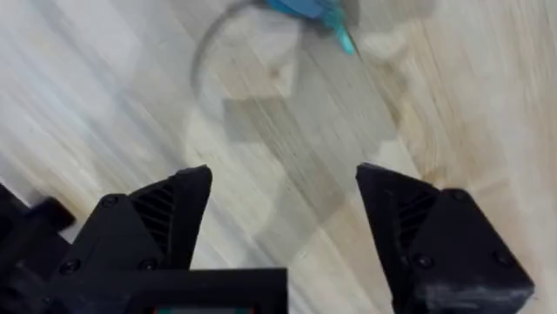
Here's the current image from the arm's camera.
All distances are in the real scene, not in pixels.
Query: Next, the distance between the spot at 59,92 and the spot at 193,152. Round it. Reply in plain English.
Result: Measured point to point, the spot at 59,92 and the spot at 193,152 are 6 inches apart.
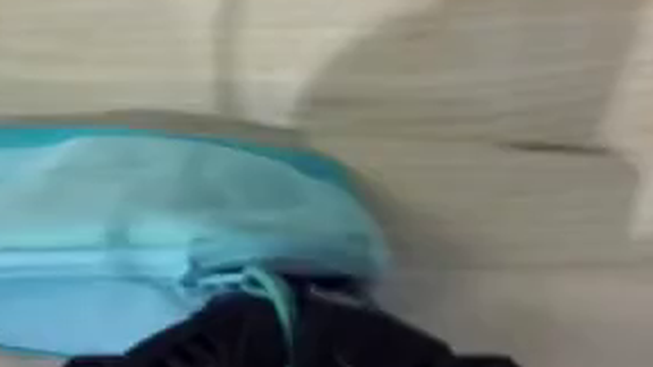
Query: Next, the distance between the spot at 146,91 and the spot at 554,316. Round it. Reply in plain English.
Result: Measured point to point, the spot at 146,91 and the spot at 554,316 are 7 inches apart.
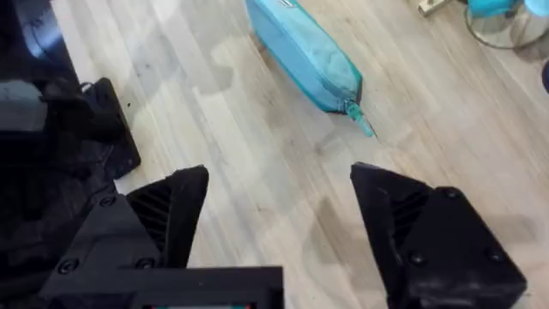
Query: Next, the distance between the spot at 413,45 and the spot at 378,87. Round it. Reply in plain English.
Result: Measured point to point, the spot at 413,45 and the spot at 378,87 are 3 inches apart.
